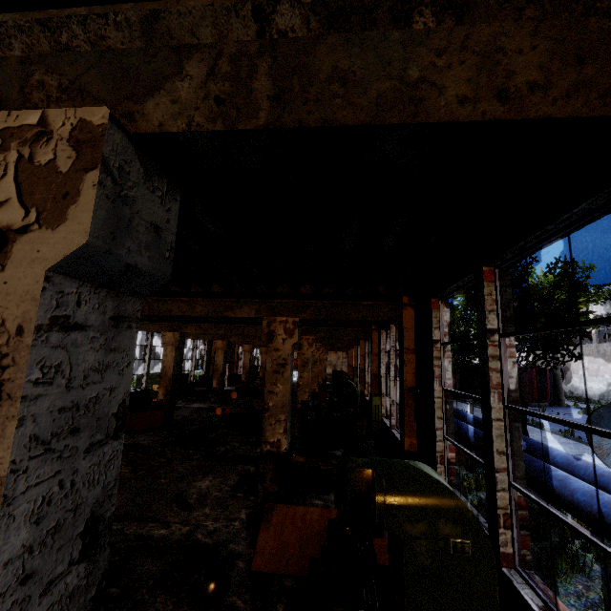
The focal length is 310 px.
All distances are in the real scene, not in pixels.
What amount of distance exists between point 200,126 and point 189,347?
44772mm

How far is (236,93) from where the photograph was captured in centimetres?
122

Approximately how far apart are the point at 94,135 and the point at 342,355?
4173 cm

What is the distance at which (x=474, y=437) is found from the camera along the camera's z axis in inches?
328

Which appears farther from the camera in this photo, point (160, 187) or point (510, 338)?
point (510, 338)

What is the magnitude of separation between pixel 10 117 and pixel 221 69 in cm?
84

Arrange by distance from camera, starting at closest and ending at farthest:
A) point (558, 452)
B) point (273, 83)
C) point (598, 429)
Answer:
1. point (273, 83)
2. point (598, 429)
3. point (558, 452)

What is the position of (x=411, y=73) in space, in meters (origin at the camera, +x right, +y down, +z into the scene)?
(0.40, -0.87, 1.15)

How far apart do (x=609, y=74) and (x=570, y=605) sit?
20.4ft

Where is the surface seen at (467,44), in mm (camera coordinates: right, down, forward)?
(588, -948, 1109)

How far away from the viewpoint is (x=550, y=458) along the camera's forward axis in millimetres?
6840

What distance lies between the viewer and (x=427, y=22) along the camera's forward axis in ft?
3.62

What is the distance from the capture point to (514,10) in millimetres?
1065

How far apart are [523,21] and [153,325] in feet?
48.9

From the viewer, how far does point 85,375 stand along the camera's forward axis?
1.24m

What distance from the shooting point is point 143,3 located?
116cm

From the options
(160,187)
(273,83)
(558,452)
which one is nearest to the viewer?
(273,83)

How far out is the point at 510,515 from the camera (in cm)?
317

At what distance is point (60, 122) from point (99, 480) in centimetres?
147

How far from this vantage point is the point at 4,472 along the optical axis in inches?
37.5

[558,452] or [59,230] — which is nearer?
[59,230]

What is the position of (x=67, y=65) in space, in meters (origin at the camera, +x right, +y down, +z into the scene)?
(-0.99, -1.00, 1.27)

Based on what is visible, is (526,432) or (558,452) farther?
(526,432)
